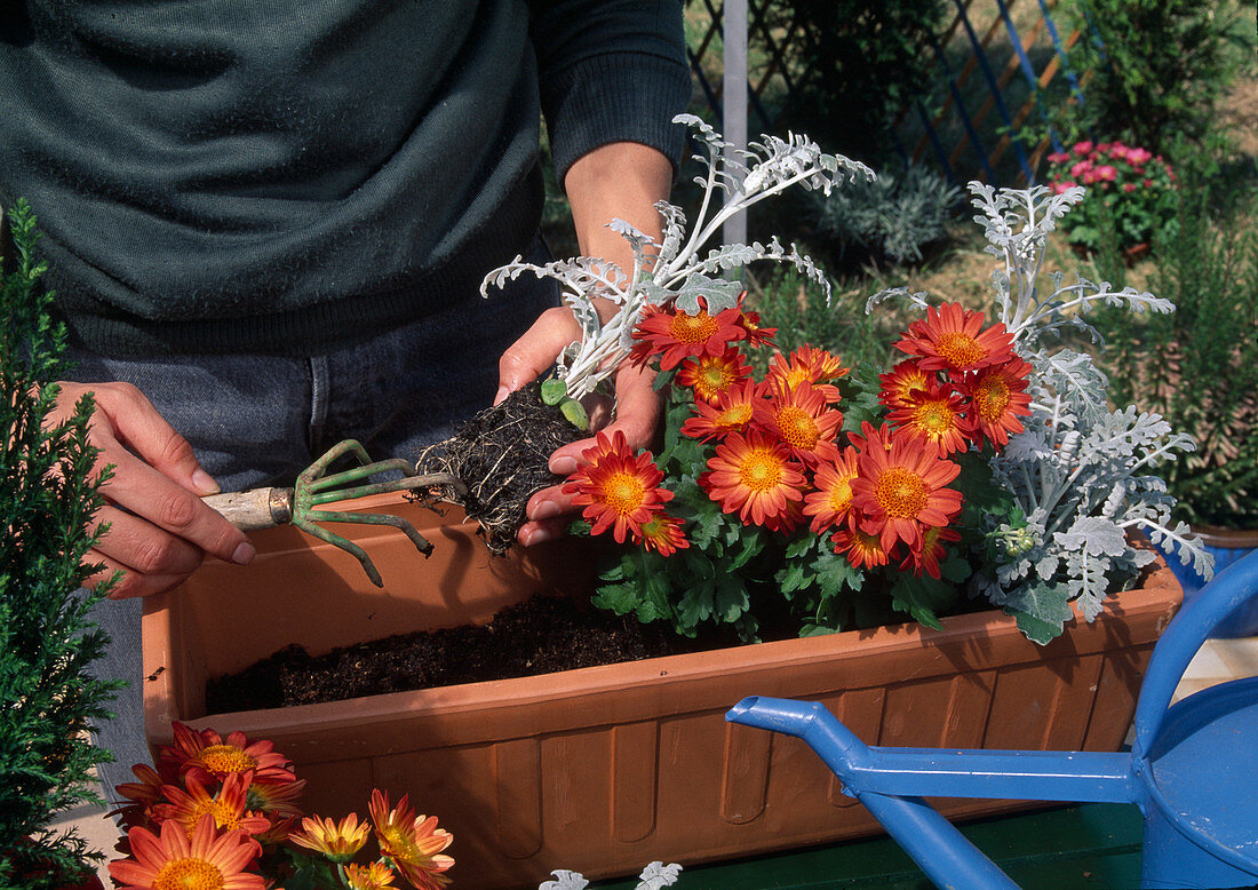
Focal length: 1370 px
Depth estimate for the sweater cuff at <615, 105>, please. Report lengths in m. -> about 0.930 m
Depth estimate for the exposed plant root at <502, 462>, please. Report lengths in m. -> about 0.812 m
Depth estimate for the silver dusty miller foliage at <1069, 431>, please. Report lengths in m. -> about 0.768 m
Depth estimate for the planter rim at <708, 667>, please. Report lengths in m. -> about 0.709 m
Which is bigger, really: the silver dusty miller foliage at <1069, 431> or the planter rim at <708, 667>? -> the planter rim
Give the true size of the sweater cuff at <615, 105> along its longest axis. Report lengths in m. -> about 0.099 m
How far are the silver dusty miller foliage at <1069, 431> and the planter rim at <708, 667> from each other in m? -> about 0.247 m
